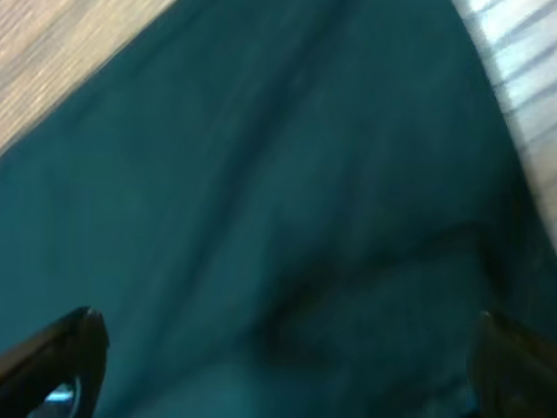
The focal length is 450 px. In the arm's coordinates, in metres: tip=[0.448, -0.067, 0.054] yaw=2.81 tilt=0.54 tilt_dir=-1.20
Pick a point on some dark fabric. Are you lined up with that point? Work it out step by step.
Dark fabric: pixel (264, 196)
Where the gripper would land: (351, 266)
Error right in the image ~ -0.032 m
Error up in the image ~ 0.023 m
Image right, in the arm's axes = (cos(yaw), sin(yaw)) = (cos(2.81), sin(2.81)) = (-0.946, 0.326)
Image up, in the arm's axes = (-sin(yaw), cos(yaw)) = (-0.326, -0.946)
Move = error right * image right + error up * image up = -0.032 * (-0.946, 0.326) + 0.023 * (-0.326, -0.946) = (0.023, -0.032) m
New position = tip + move = (0.448, -0.067) + (0.023, -0.032) = (0.471, -0.099) m
Length of the move = sqrt(0.023**2 + (-0.032)**2) = 0.039 m
Lined up (within 0.02 m)? 0.039 >= 0.02, so no
